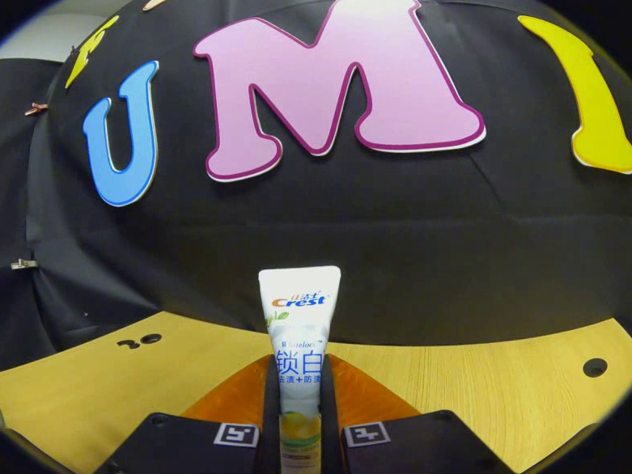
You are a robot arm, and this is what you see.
direct distance point (350, 252)–the upright white toothpaste tube at (299, 346) (metres): 0.222
estimated depth of the upright white toothpaste tube at (299, 346) (metres): 0.123
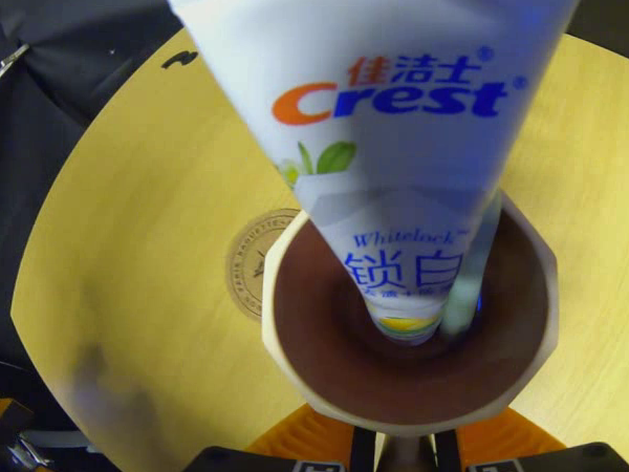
direct distance the white toothpaste tube at (389, 101)–the coaster at (252, 264) (metres): 0.229
estimated depth of the coaster at (252, 264) (metres): 0.255
